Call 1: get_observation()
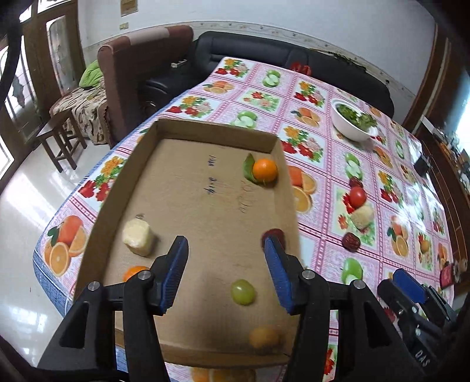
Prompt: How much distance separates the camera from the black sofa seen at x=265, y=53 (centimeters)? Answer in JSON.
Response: {"estimate_cm": 110.6}

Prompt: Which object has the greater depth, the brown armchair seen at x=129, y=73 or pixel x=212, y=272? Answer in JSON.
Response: {"estimate": "brown armchair seen at x=129, y=73"}

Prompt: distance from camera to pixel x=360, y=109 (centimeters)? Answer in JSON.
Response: {"estimate_cm": 41.9}

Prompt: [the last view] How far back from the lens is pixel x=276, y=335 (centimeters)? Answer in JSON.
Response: {"estimate_cm": 12.4}

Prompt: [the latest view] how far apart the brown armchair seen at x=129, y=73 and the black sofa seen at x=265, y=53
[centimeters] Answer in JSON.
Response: {"estimate_cm": 103.7}

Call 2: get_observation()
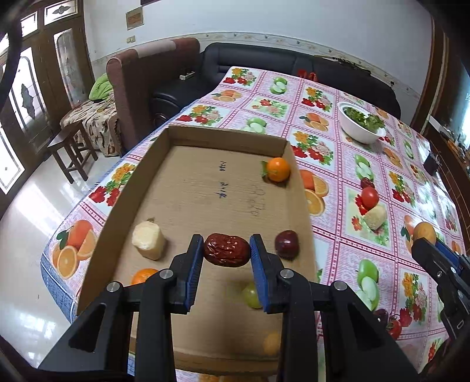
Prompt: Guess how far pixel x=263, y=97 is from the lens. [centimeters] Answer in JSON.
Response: {"estimate_cm": 44.8}

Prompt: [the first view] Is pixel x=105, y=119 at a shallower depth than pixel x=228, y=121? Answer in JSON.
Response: {"estimate": false}

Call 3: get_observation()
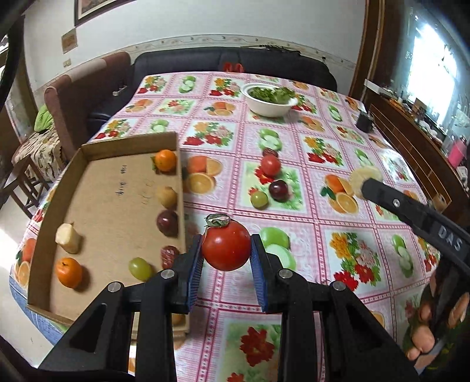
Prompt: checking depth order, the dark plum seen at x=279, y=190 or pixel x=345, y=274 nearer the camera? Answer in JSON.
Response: {"estimate": "pixel x=345, y=274"}

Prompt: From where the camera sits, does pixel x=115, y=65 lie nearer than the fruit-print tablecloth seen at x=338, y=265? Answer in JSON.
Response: {"estimate": false}

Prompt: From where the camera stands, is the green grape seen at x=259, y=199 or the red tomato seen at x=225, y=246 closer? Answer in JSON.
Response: {"estimate": "red tomato"}

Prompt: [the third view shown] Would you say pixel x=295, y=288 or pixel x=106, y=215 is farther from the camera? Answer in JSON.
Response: {"estimate": "pixel x=106, y=215"}

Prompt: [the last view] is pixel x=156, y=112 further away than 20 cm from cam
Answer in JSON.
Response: {"estimate": true}

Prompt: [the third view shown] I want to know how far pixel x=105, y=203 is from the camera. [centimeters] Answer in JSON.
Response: {"estimate_cm": 22.4}

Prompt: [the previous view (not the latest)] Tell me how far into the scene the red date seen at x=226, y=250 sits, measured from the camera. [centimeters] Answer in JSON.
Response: {"estimate_cm": 11.1}

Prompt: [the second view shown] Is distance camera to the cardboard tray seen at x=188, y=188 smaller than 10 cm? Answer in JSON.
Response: {"estimate": false}

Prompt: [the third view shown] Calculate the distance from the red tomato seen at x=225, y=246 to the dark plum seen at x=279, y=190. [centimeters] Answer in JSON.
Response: {"estimate_cm": 16.6}

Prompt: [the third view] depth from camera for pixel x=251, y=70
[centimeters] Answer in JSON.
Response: {"estimate_cm": 120.8}

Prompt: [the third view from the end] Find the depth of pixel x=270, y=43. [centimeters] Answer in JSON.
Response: {"estimate_cm": 107.6}

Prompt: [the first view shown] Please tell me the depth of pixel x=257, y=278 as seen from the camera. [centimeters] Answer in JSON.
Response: {"estimate_cm": 17.3}

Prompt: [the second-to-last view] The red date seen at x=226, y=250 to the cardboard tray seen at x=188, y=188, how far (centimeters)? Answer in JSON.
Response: {"estimate_cm": 14.5}

